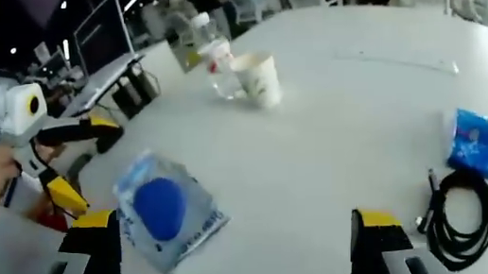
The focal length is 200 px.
(1) To grasp the cup seen at (253, 68), what opening width is needed?
Solution: 58 mm
(2) what length is the cup seen at (253, 68)
Solution: 99 mm
(3) I want to know how far the blue packet seen at (169, 214) is from the camera.
Solution: 214 mm
